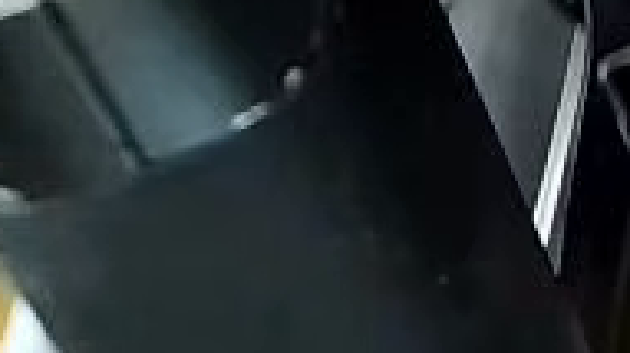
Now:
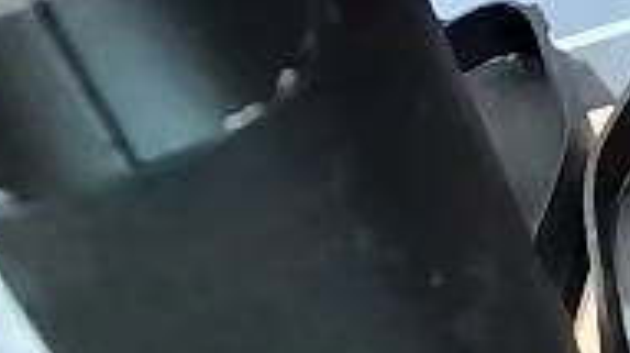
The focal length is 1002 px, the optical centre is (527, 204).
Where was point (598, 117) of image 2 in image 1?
out of view
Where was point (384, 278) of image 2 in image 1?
on the gripper
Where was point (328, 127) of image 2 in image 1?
on the gripper
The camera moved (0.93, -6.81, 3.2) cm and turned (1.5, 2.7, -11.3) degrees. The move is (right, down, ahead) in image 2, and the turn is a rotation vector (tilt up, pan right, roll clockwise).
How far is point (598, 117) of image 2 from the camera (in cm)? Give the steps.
In image 1: out of view, so can't triangulate
Depth ≈ 32.1 cm
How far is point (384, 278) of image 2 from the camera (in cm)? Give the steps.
In image 1: it moves with the camera, so can't triangulate
Depth ≈ 6.3 cm
